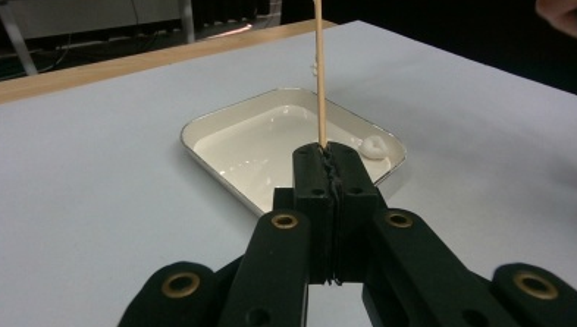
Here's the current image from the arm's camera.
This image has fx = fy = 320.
Query: At which pixel can you see a white tray, and how far away, in cm?
Result: (201, 134), 28.4 cm
